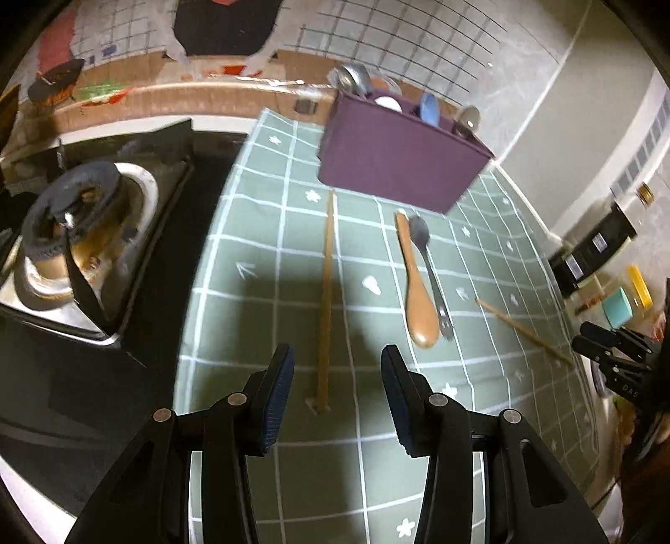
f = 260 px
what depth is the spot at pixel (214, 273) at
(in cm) ~16.7 cm
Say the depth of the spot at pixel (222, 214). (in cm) ~19.5 cm
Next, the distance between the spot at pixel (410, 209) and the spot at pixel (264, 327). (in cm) ~21.6 cm
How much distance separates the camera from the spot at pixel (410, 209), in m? ~0.285 m
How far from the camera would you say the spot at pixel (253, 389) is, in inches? ~3.2 in
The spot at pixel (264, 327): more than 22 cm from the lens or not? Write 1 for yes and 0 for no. 0
